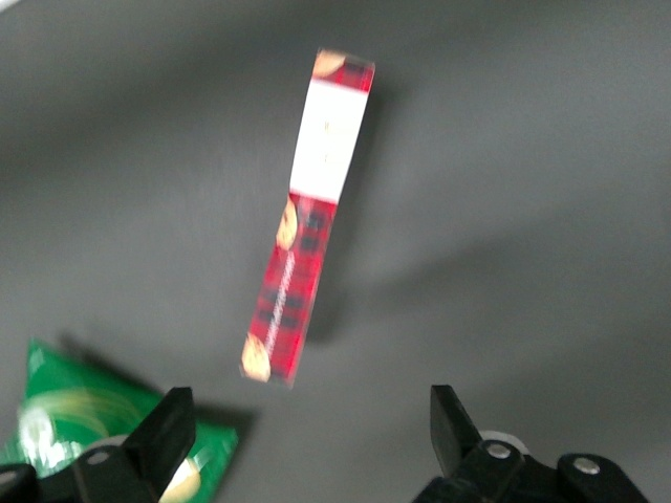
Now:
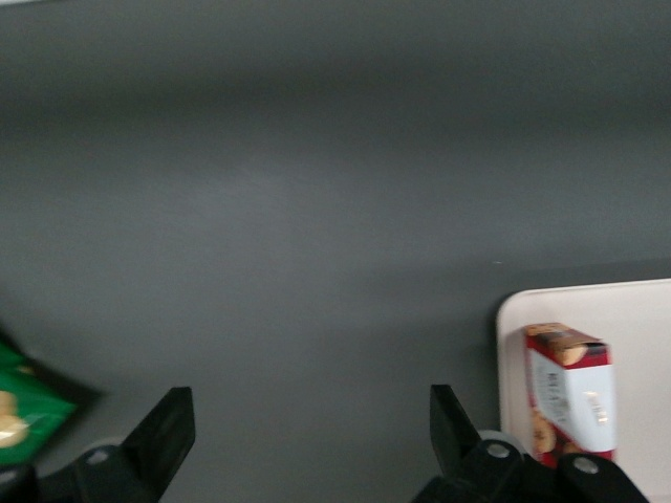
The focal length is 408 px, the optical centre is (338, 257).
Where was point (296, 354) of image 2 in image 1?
[516, 291]
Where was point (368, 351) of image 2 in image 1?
[601, 261]
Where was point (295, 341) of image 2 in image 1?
[511, 276]
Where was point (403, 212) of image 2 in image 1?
[606, 81]
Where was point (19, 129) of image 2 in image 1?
[134, 138]
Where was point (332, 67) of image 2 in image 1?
out of view
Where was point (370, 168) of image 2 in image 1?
[552, 40]
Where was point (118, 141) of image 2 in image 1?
[245, 113]
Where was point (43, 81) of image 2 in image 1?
[142, 73]
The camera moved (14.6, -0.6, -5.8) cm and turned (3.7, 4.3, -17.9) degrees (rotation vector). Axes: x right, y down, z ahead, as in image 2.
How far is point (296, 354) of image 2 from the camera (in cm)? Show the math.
Match in image 1: (516, 291)
Lens distortion: small
With the camera's turn undone = (516, 291) rotated by (-3.7, -4.3, 17.9) degrees = (460, 364)
Disparity in x = 460 - 296 = 164 px
Pixels from centre = 460 - 338 = 122 px
Depth = (focal length * move right - pixels from centre * move ahead) / disparity = (408 * 14.6 - 122 * (-5.8)) / 164 = (5956.8 - (-707.6)) / 164 = 6664.4 / 164 = 40.6 cm
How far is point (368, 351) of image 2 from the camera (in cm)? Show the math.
Match in image 1: (601, 261)
Lens distortion: small
With the camera's turn undone = (601, 261) rotated by (-3.7, -4.3, 17.9) degrees = (545, 360)
Disparity in x = 545 - 368 = 177 px
Pixels from centre = 545 - 338 = 207 px
Depth = (focal length * move right - pixels from centre * move ahead) / disparity = (408 * 14.6 - 207 * (-5.8)) / 177 = (5956.8 - (-1200.6)) / 177 = 7157.4 / 177 = 40.4 cm
